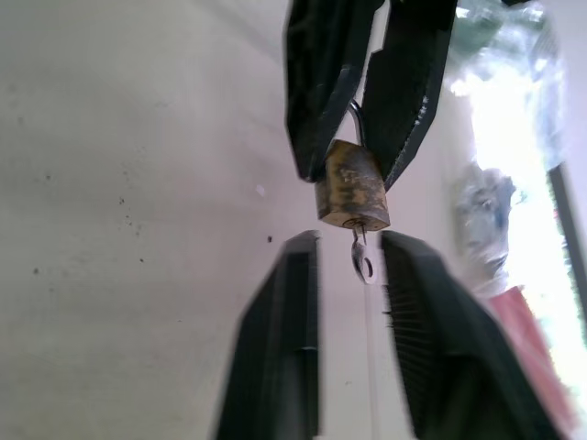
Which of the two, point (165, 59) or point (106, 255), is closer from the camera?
point (106, 255)

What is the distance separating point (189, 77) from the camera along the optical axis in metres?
0.180

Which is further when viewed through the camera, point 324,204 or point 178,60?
point 178,60

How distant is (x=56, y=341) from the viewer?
0.111 m

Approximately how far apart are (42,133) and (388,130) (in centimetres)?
11.6

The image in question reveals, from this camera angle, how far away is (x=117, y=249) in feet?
0.435

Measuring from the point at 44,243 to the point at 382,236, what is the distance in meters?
0.105

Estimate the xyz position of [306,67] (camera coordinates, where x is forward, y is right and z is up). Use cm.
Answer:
(9.3, 0.5, 3.9)

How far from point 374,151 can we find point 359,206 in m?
0.025

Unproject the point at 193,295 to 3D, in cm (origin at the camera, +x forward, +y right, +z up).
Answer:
(15.1, -4.0, -3.2)

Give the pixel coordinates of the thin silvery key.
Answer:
(359, 259)

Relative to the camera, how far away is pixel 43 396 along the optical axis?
0.105 m

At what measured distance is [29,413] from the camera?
102 millimetres

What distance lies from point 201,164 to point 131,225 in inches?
1.88

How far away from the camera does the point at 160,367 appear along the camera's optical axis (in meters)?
0.133

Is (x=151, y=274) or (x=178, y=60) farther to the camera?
(x=178, y=60)

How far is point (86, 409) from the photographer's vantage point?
4.42 inches

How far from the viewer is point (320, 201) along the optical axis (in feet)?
0.341
